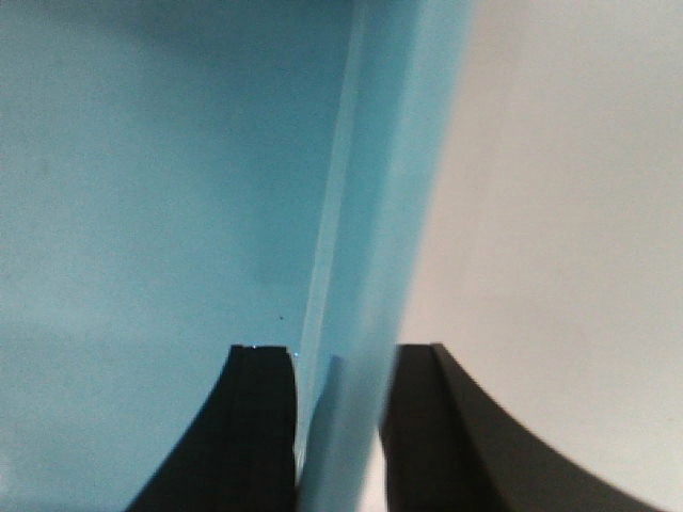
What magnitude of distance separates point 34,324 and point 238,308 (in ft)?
0.212

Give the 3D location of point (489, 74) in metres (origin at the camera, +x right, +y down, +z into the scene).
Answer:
(0.046, -0.051, 0.162)

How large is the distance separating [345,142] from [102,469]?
14.0 cm

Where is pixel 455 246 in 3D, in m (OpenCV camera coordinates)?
(0.038, 0.003, 0.173)

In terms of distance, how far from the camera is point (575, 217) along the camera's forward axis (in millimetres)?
171

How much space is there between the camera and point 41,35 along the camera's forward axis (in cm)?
15.0

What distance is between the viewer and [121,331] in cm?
17.2

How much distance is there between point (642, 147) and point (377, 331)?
0.102 metres

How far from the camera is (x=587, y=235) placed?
17.2 centimetres

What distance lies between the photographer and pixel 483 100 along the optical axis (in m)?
0.164

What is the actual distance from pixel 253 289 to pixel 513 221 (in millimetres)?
87

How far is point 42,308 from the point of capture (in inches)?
6.64

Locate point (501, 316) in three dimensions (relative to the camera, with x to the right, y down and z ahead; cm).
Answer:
(5.4, 2.6, 17.8)

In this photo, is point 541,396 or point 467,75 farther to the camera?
point 541,396

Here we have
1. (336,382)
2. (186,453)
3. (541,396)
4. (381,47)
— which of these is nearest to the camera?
(186,453)

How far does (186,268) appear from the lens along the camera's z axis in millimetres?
167

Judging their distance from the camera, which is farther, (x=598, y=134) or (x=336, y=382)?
(x=598, y=134)

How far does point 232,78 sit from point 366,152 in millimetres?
45

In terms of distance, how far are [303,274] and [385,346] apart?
0.121ft

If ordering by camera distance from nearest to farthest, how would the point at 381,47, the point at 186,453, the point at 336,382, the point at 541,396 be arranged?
the point at 186,453 < the point at 336,382 < the point at 381,47 < the point at 541,396

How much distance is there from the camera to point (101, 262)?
16.6 cm

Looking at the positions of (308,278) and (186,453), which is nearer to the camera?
(186,453)

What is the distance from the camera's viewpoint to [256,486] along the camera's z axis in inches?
2.71
